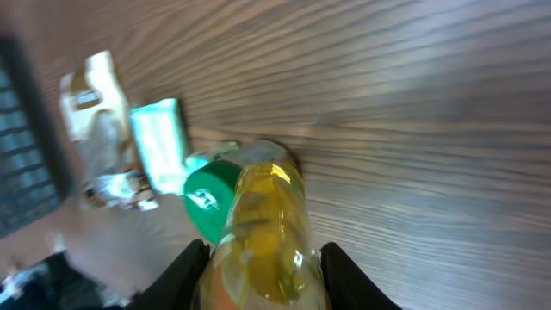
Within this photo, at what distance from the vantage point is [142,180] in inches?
15.98

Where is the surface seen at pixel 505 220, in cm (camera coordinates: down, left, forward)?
(4.4, -15.3, 18.1)

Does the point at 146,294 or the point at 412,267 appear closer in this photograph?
the point at 146,294

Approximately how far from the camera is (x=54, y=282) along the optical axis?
284.8cm

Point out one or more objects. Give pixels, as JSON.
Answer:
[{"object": "bottle", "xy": [262, 228]}]

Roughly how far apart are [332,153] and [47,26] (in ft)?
1.612

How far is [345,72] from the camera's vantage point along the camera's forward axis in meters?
0.207

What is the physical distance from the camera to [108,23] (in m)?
0.347

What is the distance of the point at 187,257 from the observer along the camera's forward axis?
0.257ft

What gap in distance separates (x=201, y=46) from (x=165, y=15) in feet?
0.186

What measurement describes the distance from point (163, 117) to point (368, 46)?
22.2 centimetres

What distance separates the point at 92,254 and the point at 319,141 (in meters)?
0.714

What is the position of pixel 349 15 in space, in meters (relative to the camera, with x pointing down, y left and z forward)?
(-0.096, -0.053, 0.192)

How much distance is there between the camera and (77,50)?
1.340 ft

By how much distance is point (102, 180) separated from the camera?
0.408m

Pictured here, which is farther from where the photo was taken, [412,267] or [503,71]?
[412,267]

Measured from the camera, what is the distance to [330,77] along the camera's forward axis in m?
0.214
